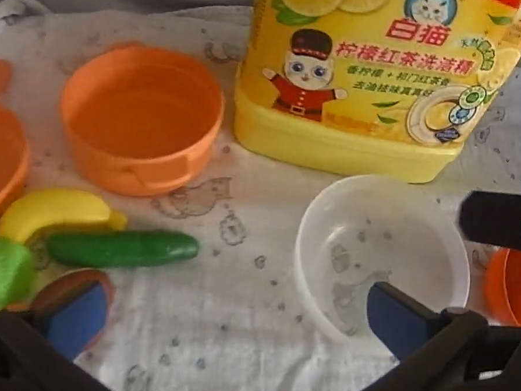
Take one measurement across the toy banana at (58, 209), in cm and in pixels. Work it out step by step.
Physical size ≈ 2.2 cm
Edge pixels: (55, 187), (62, 231)
Apparent size = √((62 - 55)² + (231 - 187)²) = 45 px
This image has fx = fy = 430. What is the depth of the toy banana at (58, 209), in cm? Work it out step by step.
Depth = focal length × physical size / apparent size = 430 × 2.2 / 45 = 21.0 cm
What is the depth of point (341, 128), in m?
0.231
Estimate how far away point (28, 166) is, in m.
0.221
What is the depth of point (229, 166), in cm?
25.6
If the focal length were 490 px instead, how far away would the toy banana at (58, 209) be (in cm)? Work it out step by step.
Depth = focal length × physical size / apparent size = 490 × 2.2 / 45 = 24.0 cm
